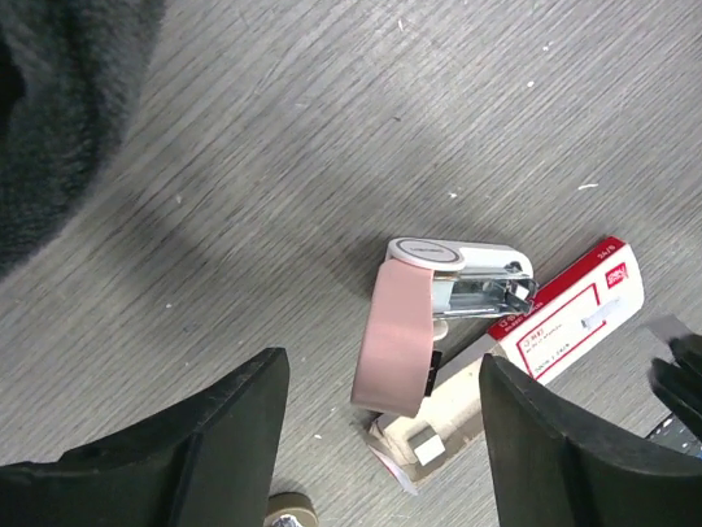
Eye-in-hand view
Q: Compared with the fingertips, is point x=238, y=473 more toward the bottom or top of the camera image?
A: bottom
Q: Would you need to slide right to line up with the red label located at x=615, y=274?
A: yes
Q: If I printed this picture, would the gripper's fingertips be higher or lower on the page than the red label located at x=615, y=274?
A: lower
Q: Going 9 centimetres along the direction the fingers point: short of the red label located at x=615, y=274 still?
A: no
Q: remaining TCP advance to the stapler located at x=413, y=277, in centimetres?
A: about 1.3 centimetres
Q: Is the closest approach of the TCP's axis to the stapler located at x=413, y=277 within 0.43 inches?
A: no
